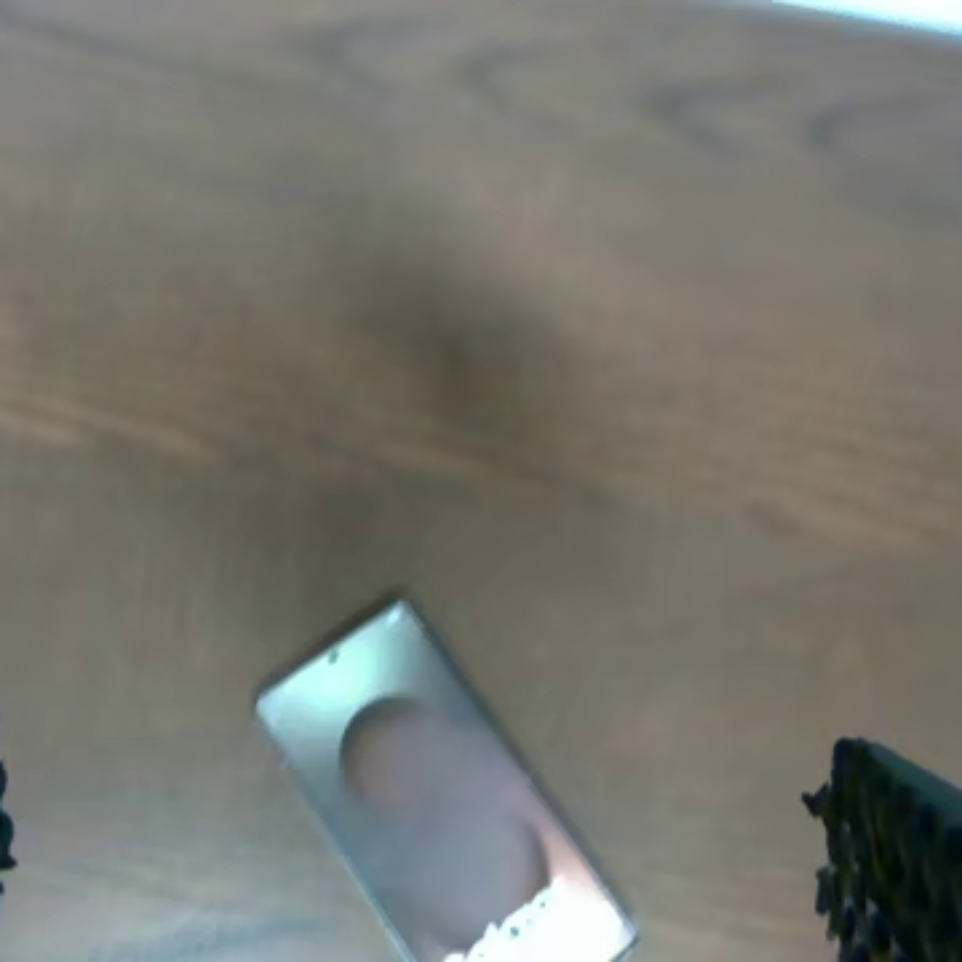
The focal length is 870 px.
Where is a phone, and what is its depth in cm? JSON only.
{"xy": [479, 883], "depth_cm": 33.4}
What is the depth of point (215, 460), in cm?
39.1
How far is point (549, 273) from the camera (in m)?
0.450
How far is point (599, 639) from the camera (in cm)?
38.4
